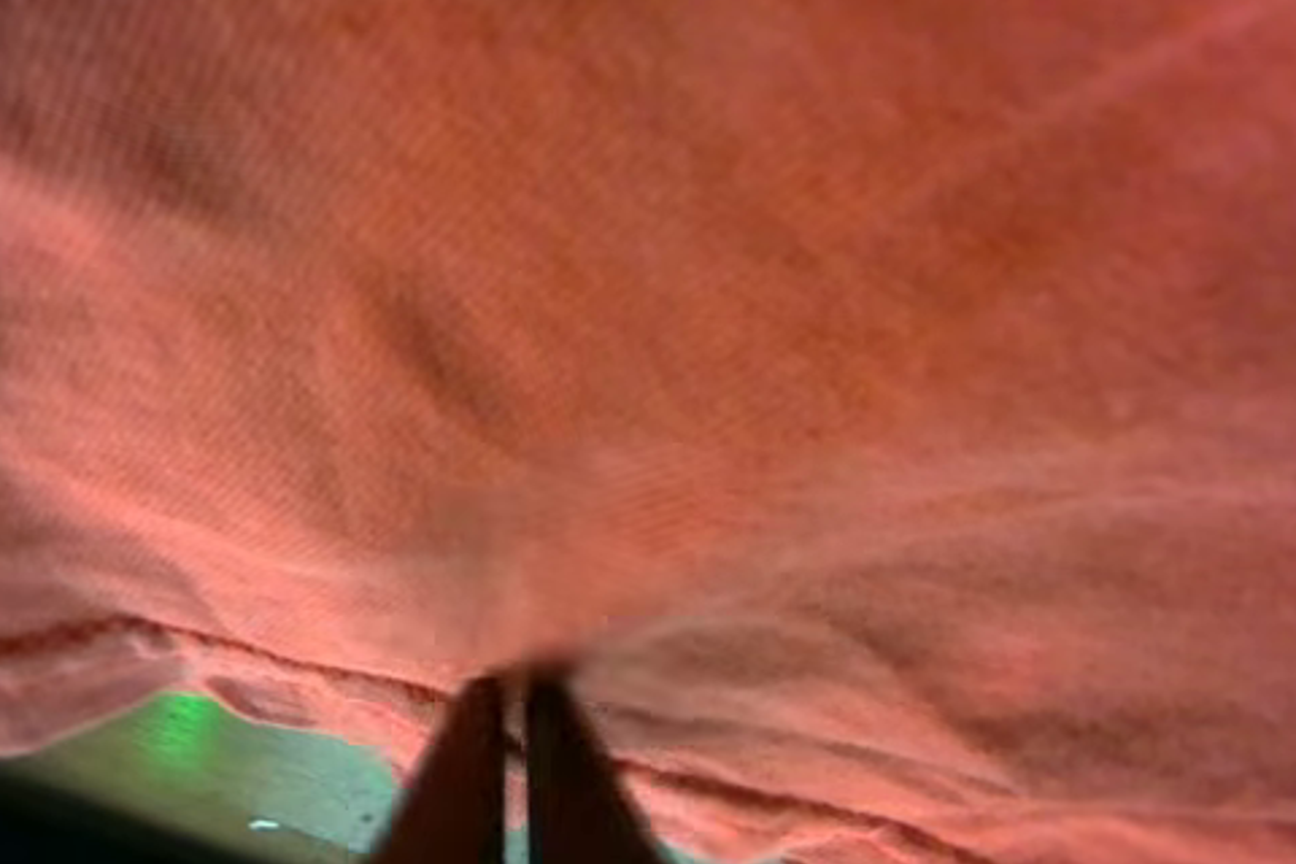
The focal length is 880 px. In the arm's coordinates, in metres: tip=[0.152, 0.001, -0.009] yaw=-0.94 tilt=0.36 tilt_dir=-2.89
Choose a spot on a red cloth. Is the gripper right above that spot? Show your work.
Red cloth: pixel (711, 306)
Where the gripper would land: (517, 711)
Gap right in the picture ≈ 0.012 m
Gap up in the picture ≈ 0.058 m
Picture right, in the arm's axes = (cos(yaw), sin(yaw)) = (cos(-0.94), sin(-0.94)) = (0.590, -0.808)
Picture up, in the arm's axes = (-sin(yaw), cos(yaw)) = (0.808, 0.590)
Move = gap right × picture right + gap up × picture up = 0.012 × (0.590, -0.808) + 0.058 × (0.808, 0.590) = (0.054, 0.025) m
New position = tip + move = (0.152, 0.001) + (0.054, 0.025) = (0.206, 0.026) m
Length of the move = √(0.054² + 0.025²) = 0.060 m
Lined up (within 0.02 m)? 0.060 ≥ 0.02, so no
